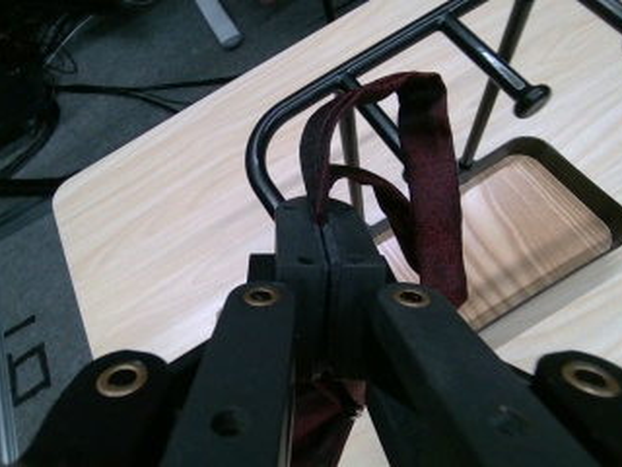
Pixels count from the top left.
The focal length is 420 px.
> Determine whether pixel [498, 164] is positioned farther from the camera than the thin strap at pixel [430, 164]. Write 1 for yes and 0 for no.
1
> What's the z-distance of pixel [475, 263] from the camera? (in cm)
30.5 cm, roughly.
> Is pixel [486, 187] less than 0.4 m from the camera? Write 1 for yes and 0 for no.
1
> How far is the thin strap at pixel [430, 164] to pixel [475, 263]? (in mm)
Around 200 mm.
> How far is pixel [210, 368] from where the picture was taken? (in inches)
Roughly 2.3 in.
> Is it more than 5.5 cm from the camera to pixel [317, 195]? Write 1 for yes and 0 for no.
1
